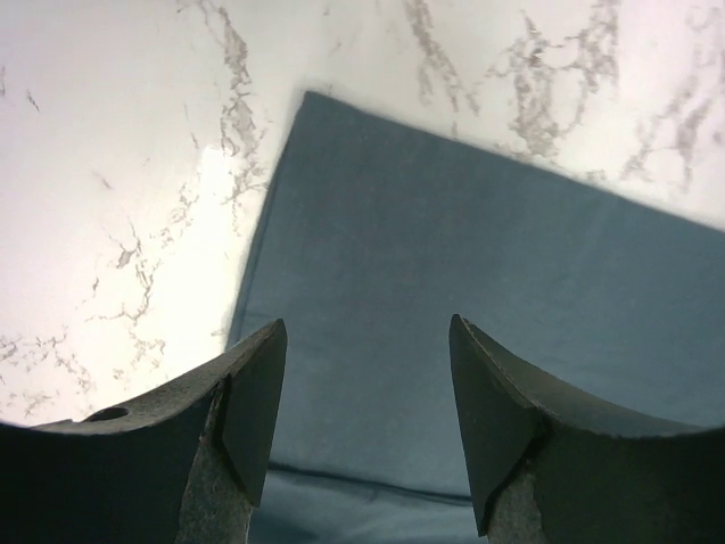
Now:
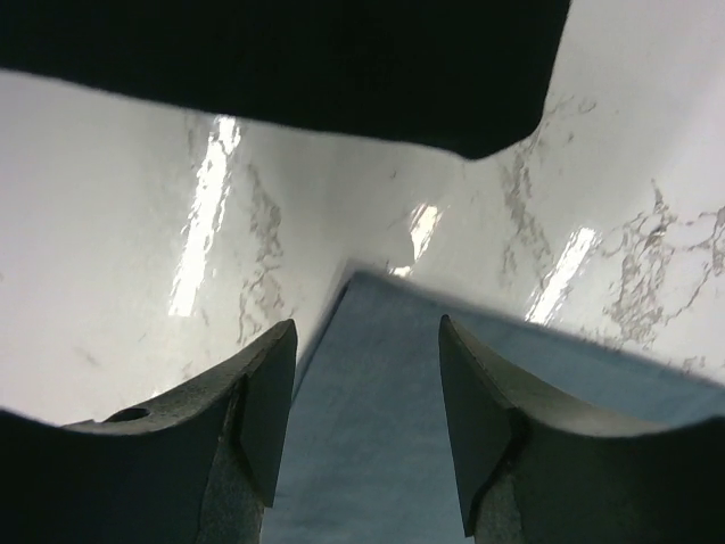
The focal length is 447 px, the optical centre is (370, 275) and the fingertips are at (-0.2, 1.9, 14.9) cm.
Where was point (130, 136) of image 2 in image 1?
out of view
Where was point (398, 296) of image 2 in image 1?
[343, 115]
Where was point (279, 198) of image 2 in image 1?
[244, 35]
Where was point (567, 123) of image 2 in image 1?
out of view
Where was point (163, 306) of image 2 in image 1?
[160, 134]
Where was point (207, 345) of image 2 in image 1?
[197, 166]
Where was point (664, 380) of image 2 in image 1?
[574, 192]
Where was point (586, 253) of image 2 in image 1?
[484, 74]
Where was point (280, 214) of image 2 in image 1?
[246, 48]
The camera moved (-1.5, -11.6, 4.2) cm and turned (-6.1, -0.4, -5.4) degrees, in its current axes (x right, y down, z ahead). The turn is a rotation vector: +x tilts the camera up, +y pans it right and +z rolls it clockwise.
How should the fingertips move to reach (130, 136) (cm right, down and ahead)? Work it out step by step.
Match in image 1: out of view, so can't triangulate
Estimated depth ≈ 14.4 cm
Right of the camera = (x − centre x) × depth ÷ focal length = (130 − 370) × 14.4 ÷ 447 = -7.7 cm
Down from the camera = (y − centre y) × depth ÷ focal length = (136 − 275) × 14.4 ÷ 447 = -4.5 cm
From the fingertips = (right, down, depth) − fingertips = (-7.7, -4.5, 14.4) − (-0.2, 1.9, 14.9) = (-7.5, -6.4, -0.5) cm
Is that point where the fingertips would close? no
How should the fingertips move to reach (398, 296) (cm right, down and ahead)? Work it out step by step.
Match in image 1: (343, 115)
Lens distortion: small
Without the rotation = (343, 115) rotated by (6.1, 0.4, 5.4) degrees = (363, 57)
Parallax in y = 57 − 296 = -239 px
Pixels from centre = 57 − 275 = -218 px
Depth = (focal length × move down − pixels from centre × move ahead) ÷ parallax = (447 × (-11.6) − (-218) × 4.2) ÷ (-239) = (-5185.2 − (-915.6)) ÷ (-239) = -4269.6 ÷ (-239) = 17.9 cm
Right of the camera = (x − centre x) × depth ÷ focal length = (398 − 370) × 17.9 ÷ 447 = 1.1 cm
Down from the camera = (y − centre y) × depth ÷ focal length = (296 − 275) × 17.9 ÷ 447 = 0.8 cm
From the fingertips = (right, down, depth) − fingertips = (1.1, 0.8, 17.9) − (-0.2, 1.9, 14.9) = (1.3, -1.1, 3.0) cm
Is that point where the fingertips would close? no
